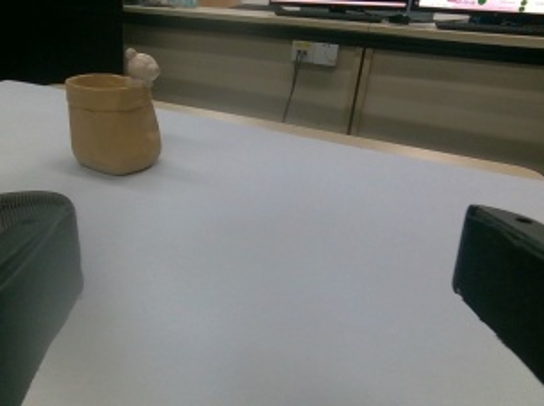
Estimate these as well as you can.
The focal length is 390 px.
| the tan pot at <113, 114> width across | 7.7 centimetres |
| the tan pot at <113, 114> z distance from camera | 32.9 centimetres |
